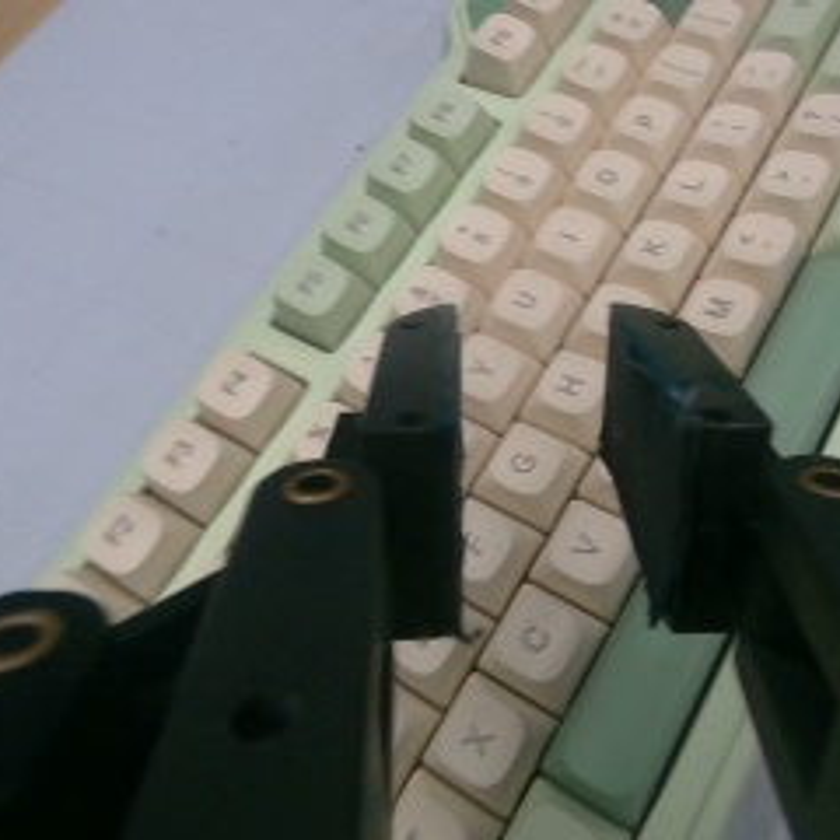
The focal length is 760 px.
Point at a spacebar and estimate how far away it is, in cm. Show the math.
Position in the image: (631, 712)
Edge pixels: (586, 685), (680, 732)
Apparent size = √((680 − 586)² + (732 − 685)²) = 105 px
Actual size ≈ 1.7 cm
Depth = focal length × actual size ÷ apparent size = 760 × 1.7 ÷ 105 = 12.3 cm
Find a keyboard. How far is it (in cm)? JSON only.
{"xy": [722, 162], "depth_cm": 17.4}
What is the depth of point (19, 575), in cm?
20.1
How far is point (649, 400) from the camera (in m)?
0.094
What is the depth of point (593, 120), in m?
0.183
